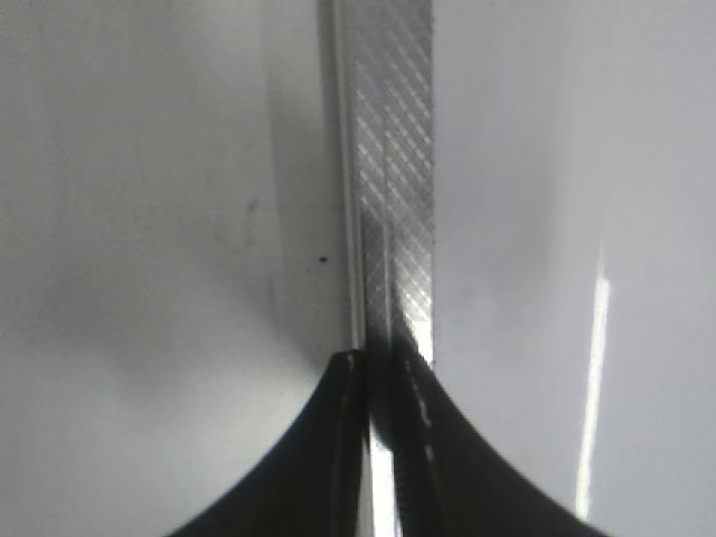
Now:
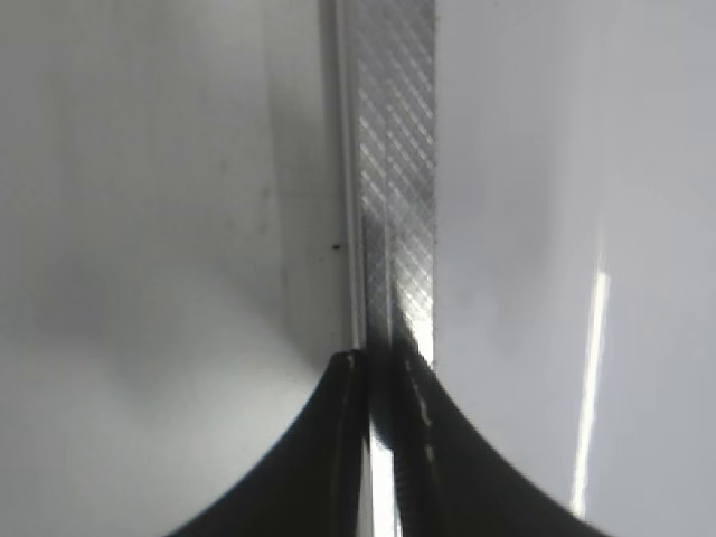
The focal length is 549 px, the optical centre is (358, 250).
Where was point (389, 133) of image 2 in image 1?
[388, 134]
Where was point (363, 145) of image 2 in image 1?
[361, 146]
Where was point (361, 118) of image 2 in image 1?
[359, 118]
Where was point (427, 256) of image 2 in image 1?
[426, 256]
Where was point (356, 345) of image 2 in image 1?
[355, 345]
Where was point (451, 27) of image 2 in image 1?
[448, 29]
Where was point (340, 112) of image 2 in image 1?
[339, 113]
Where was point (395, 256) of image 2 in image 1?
[394, 256]
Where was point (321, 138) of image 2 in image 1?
[320, 138]
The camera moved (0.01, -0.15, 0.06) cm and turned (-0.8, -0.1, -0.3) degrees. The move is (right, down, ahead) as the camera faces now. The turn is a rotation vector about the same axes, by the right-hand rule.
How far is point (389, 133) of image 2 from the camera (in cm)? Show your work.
In image 1: (388, 134)
Lens distortion: small
Without the rotation = (388, 134) rotated by (0.8, 0.1, 0.3) degrees = (390, 126)
Disparity in y = 126 − 133 = -7 px, too small to triangulate
Depth by eye ≈ 9.6 cm
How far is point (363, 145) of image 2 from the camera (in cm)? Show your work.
In image 1: (361, 146)
Lens distortion: small
Without the rotation = (361, 146) rotated by (0.8, 0.1, 0.3) degrees = (363, 138)
Disparity in y = 138 − 145 = -7 px, too small to triangulate
Depth by eye ≈ 9.7 cm
